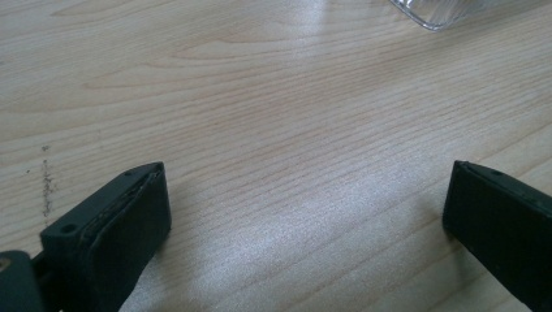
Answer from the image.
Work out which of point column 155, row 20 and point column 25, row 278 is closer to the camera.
point column 25, row 278

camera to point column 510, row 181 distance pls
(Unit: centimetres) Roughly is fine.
7 centimeters

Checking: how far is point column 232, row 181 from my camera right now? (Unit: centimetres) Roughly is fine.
11 centimeters

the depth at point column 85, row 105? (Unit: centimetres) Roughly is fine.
12 centimeters

